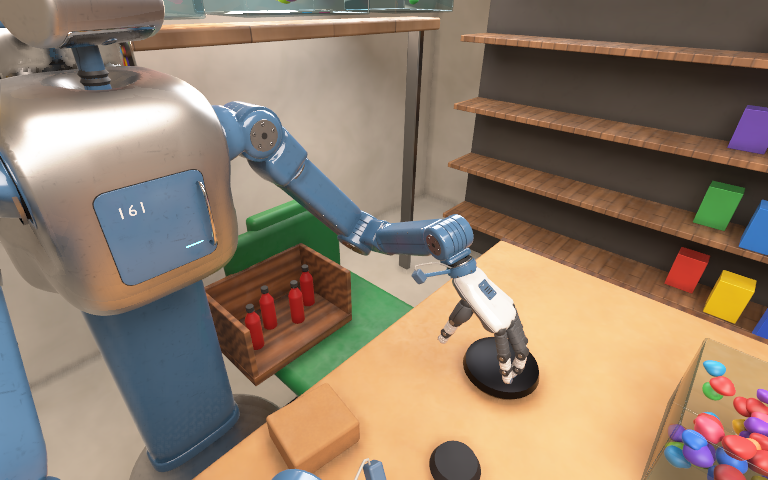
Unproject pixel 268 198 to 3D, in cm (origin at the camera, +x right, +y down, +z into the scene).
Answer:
(-71.4, -25.7, 250.4)

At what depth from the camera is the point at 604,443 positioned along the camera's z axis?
3.028 feet

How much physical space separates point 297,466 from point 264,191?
6.236 feet

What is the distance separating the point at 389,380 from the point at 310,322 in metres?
0.56

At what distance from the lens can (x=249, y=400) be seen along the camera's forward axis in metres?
1.50

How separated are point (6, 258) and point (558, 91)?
265.8cm

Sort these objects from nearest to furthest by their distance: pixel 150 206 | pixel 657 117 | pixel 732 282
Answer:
pixel 150 206 → pixel 732 282 → pixel 657 117

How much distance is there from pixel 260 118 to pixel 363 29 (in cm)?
96.7

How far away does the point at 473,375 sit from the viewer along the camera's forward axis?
1.04 m

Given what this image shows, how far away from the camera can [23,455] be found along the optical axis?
0.53m

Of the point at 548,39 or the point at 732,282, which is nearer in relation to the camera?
the point at 732,282

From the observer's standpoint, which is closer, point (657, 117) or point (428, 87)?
point (657, 117)

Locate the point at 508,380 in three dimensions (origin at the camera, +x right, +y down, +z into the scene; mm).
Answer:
(262, 296, 854)

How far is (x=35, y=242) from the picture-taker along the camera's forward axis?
28.93 inches

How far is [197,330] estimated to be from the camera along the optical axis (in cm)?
115.4

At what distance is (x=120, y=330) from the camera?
0.99 metres

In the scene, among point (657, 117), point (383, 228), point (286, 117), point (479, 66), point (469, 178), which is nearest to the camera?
point (383, 228)

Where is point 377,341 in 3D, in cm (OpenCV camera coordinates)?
(-1.9, 29.7, 118.4)

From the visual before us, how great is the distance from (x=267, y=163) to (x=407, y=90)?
1.47 meters

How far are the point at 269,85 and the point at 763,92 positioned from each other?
226.2 centimetres

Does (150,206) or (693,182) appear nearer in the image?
(150,206)

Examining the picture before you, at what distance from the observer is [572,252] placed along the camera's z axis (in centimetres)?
227.8

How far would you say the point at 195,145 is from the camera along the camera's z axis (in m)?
0.72
